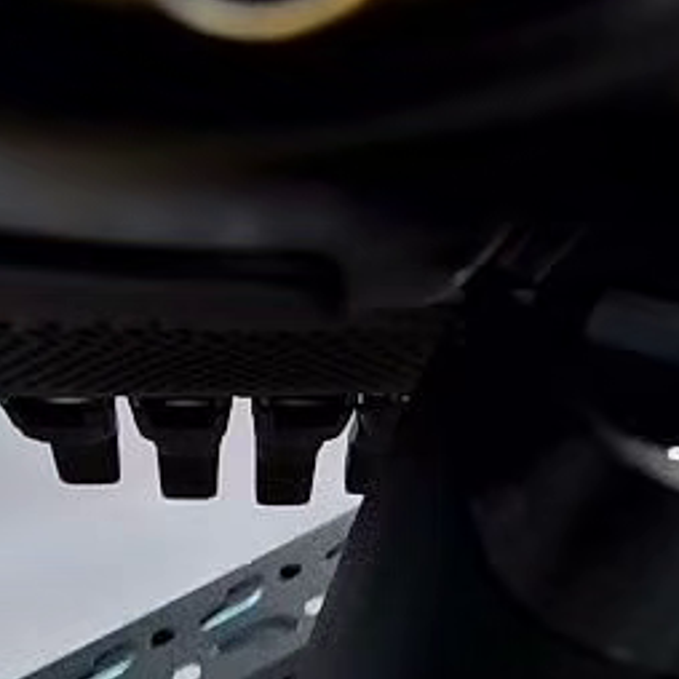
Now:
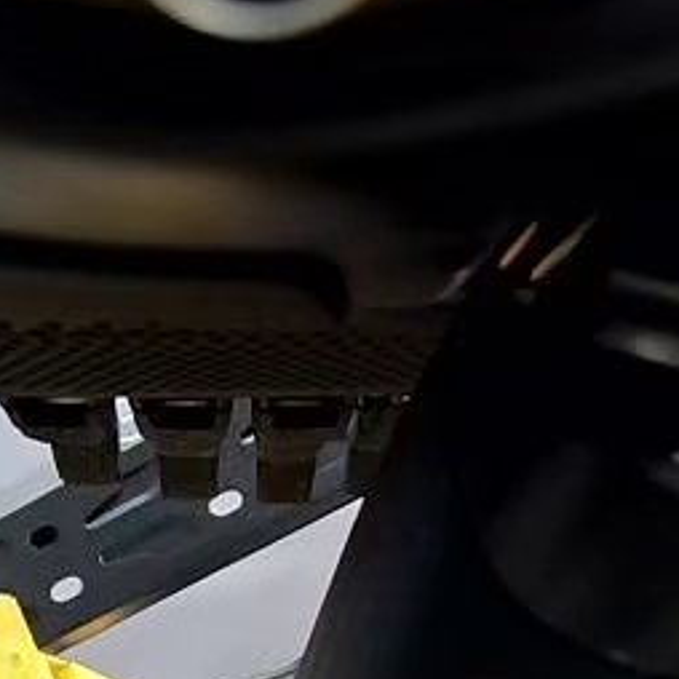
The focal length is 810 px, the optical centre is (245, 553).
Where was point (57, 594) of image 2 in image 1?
out of view
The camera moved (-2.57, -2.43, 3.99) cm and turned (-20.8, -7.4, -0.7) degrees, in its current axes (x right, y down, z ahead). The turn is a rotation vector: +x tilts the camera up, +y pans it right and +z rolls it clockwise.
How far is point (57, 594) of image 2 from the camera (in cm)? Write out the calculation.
Match in image 1: out of view, so can't triangulate
Depth: about 26.7 cm
